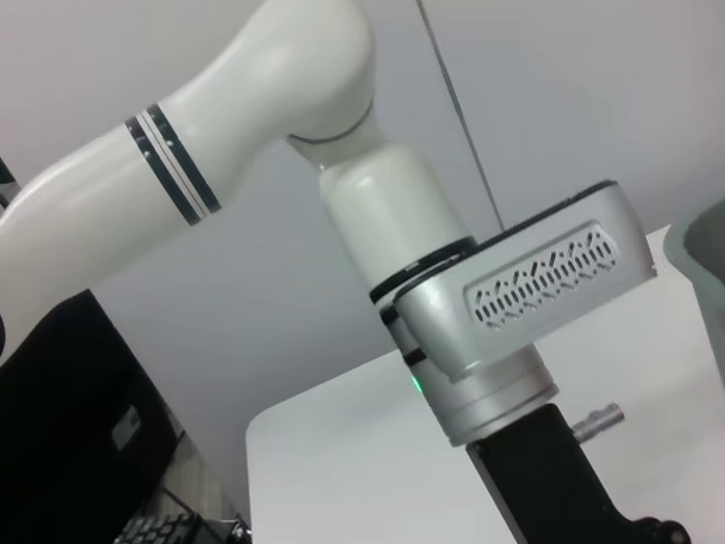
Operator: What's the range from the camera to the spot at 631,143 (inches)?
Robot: 32.1 in.
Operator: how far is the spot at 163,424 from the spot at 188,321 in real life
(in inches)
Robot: 7.9 in.
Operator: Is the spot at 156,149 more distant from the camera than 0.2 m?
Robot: Yes.
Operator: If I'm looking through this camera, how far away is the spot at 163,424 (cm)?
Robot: 100.2 cm.
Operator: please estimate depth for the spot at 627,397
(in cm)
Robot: 63.3 cm.
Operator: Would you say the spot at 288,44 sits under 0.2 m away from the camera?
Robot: No.
